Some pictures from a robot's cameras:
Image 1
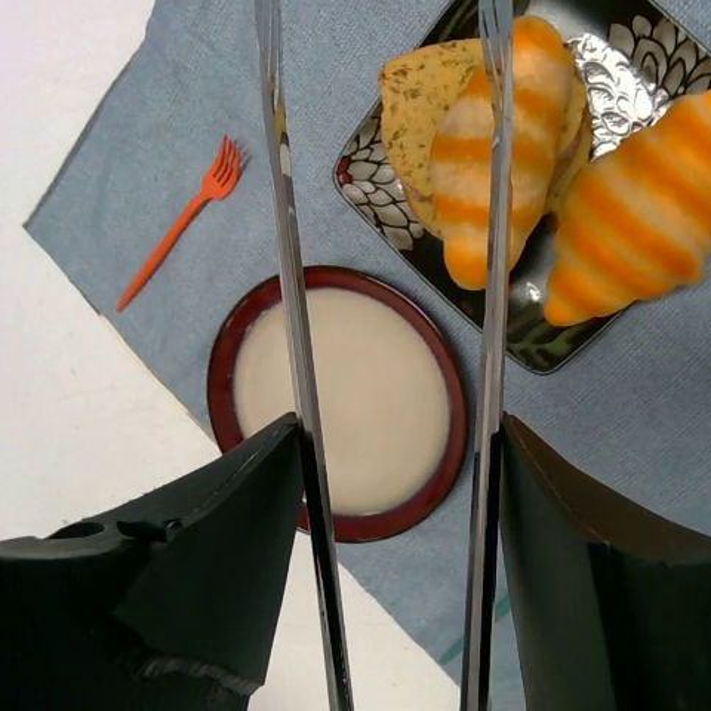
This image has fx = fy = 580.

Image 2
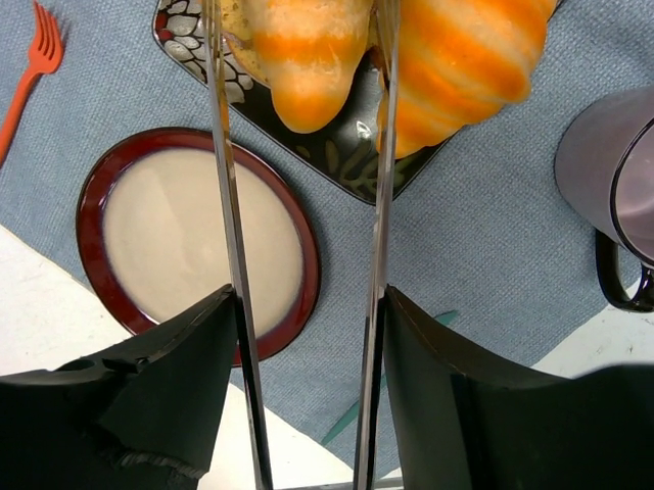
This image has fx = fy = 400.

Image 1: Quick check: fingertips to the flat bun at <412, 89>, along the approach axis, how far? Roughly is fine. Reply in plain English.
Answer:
The axial distance from the jaws to the flat bun at <412, 89> is 232 mm.
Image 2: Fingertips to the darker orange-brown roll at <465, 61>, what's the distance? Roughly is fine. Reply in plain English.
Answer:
The distance separating the darker orange-brown roll at <465, 61> from the fingertips is 135 mm.
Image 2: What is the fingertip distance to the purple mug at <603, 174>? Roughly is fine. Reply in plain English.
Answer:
Measured from the fingertips, the purple mug at <603, 174> is 157 mm away.
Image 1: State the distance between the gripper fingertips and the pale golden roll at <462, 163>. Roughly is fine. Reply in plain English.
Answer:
The straight-line distance between the gripper tips and the pale golden roll at <462, 163> is 174 mm.
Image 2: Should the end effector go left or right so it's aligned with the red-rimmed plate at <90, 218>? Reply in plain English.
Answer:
To center on the red-rimmed plate at <90, 218>, the arm must translate left.
